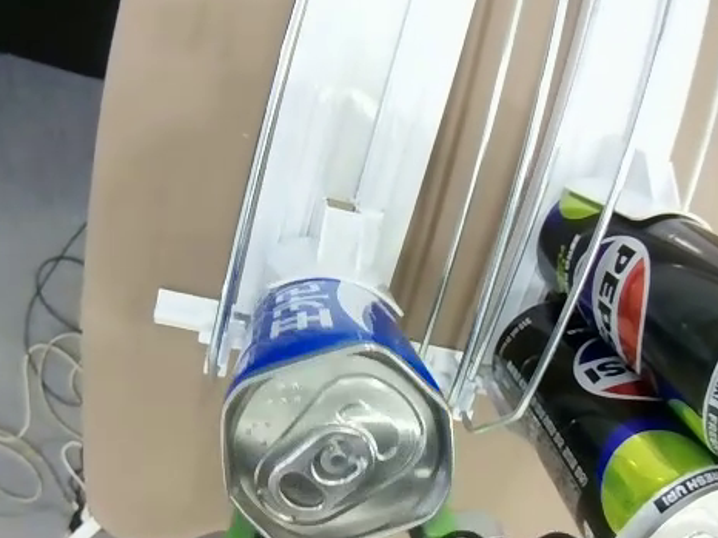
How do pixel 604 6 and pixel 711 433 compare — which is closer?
pixel 711 433

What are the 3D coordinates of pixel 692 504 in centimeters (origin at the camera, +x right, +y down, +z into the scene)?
(9.6, 6.3, 12.8)

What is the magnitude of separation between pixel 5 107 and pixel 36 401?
72.2 cm

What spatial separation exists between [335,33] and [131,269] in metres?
0.137

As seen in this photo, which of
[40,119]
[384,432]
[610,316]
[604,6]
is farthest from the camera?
[40,119]

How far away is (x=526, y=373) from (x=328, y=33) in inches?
6.38

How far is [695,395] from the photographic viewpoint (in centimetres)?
13.0

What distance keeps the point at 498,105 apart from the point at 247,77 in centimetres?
10.7

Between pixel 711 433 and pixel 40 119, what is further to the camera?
pixel 40 119

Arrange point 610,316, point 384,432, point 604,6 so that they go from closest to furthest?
point 384,432 → point 610,316 → point 604,6

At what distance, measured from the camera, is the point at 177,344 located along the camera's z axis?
25.4 centimetres

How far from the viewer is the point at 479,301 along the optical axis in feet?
0.844

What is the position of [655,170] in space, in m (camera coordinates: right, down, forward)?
(0.121, -0.043, 0.205)

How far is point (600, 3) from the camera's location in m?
0.219

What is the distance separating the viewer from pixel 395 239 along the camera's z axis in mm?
242

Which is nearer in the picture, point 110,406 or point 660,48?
point 660,48

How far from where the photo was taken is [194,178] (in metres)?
0.231

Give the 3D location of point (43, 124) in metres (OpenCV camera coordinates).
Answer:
(-0.667, -0.329, 1.042)

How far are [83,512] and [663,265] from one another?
1.568 metres

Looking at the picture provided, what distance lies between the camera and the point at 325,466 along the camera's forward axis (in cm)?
10.9

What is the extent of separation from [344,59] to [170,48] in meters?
0.072

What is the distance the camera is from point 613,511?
144mm

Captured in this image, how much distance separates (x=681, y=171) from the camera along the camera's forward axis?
251 mm
